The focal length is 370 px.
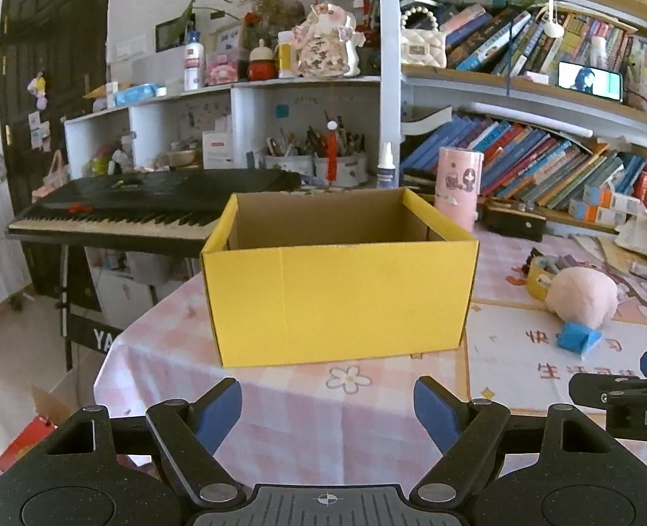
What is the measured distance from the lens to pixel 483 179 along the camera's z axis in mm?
798

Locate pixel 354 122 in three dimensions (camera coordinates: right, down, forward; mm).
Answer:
(86, -405, 1021)

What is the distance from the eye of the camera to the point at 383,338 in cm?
32.9

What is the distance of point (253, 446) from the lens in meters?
0.35

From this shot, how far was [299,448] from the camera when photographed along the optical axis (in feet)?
1.07

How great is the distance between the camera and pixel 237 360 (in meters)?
0.32

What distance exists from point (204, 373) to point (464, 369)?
0.25 m

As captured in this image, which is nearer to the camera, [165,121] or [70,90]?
[165,121]

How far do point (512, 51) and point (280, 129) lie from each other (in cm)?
67.0

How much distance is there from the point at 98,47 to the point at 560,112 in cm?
169.3

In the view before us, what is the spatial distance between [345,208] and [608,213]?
0.65 meters

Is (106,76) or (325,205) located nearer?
(325,205)

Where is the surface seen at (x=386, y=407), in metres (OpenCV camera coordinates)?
(0.051, 0.116, 0.283)

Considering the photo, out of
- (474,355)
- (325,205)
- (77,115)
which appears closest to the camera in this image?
(474,355)

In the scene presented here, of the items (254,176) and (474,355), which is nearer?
(474,355)

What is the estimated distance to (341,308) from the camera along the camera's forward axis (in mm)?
311

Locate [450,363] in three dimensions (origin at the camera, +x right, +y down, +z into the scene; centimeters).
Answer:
(12.1, 9.4, 33.1)

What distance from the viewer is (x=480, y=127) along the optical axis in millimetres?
756

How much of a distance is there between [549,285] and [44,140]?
2.16 meters

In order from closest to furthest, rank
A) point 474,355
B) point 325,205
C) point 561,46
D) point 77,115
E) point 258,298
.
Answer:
point 258,298
point 474,355
point 325,205
point 561,46
point 77,115

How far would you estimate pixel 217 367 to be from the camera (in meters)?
0.33

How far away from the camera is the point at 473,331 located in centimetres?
37.9

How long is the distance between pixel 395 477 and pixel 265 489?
30.1 centimetres
